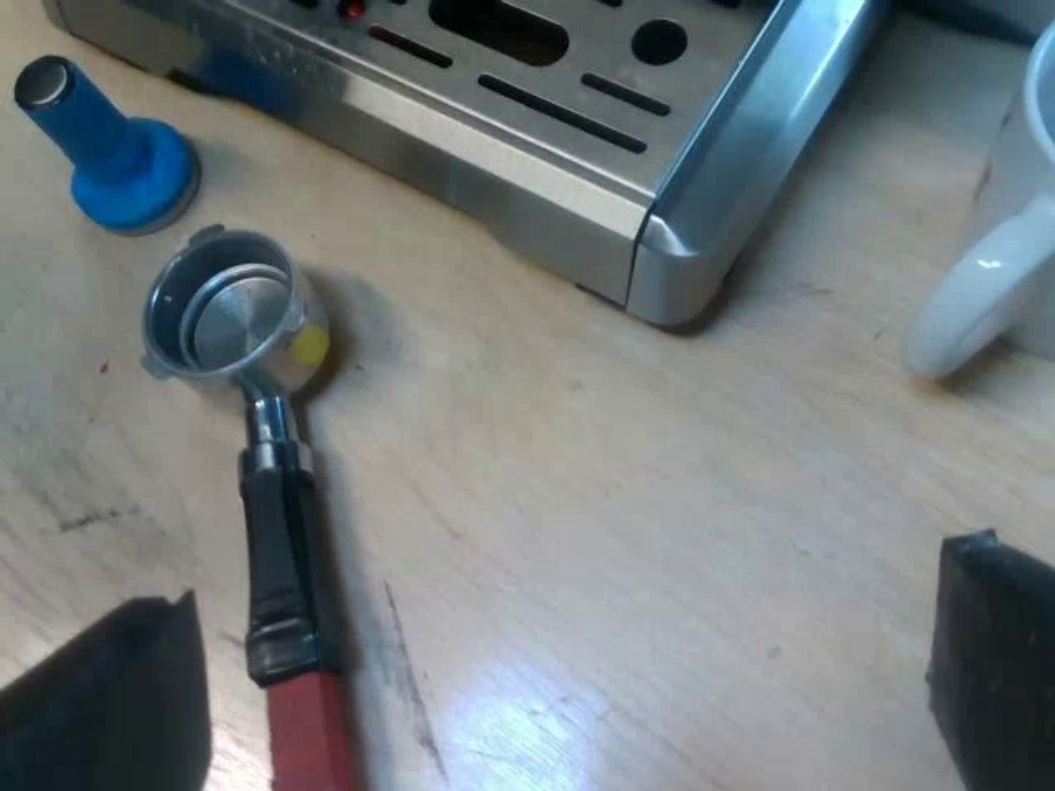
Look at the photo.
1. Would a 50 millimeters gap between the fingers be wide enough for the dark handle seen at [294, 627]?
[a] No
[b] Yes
[b]
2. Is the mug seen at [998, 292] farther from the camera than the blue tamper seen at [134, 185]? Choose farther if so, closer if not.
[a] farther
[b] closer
[b]
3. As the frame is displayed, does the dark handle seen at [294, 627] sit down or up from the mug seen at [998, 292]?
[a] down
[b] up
[a]
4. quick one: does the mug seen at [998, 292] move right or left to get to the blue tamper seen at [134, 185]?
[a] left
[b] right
[a]
